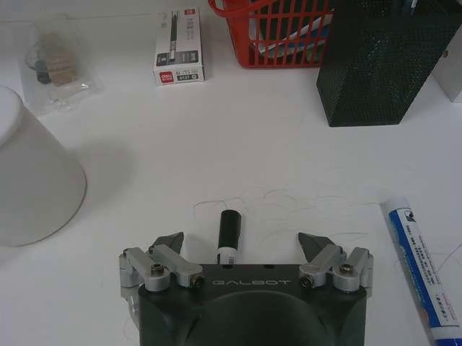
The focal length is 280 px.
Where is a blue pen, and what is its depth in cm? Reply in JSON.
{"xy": [422, 255], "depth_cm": 19.5}
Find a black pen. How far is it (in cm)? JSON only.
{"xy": [229, 234], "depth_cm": 21.2}
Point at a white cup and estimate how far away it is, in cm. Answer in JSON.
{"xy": [32, 181], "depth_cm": 19.7}
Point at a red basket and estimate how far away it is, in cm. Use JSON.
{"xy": [279, 39], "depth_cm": 30.6}
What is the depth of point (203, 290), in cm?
12.0
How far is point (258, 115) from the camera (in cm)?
30.3
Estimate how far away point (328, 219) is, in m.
0.231
